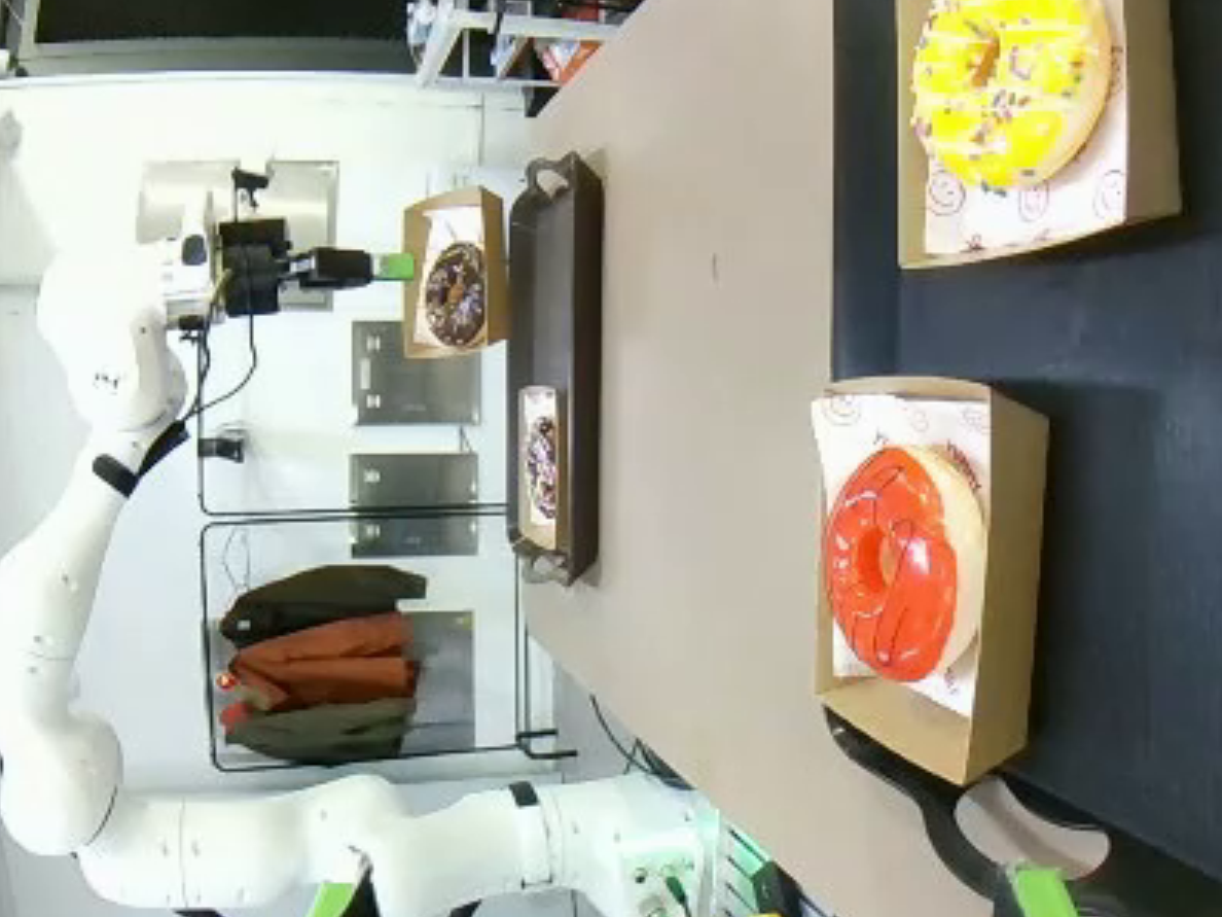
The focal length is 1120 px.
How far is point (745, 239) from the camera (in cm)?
65.6
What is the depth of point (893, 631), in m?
0.442
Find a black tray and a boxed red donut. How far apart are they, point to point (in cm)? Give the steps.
Black tray: at (575, 199), depth ≈ 91.9 cm
Boxed red donut: at (930, 461), depth ≈ 41.6 cm
Offset in the image plane ≈ 33.4 cm
Depth offset = 91.9 - 41.6 = 50.3 cm
Total distance = sqrt(offset in the image plane^2 + depth offset^2) = sqrt(33.4^2 + 50.3^2) = 60.4 cm
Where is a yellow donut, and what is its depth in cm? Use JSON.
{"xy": [1013, 54], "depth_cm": 34.2}
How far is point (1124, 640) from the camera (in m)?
0.358
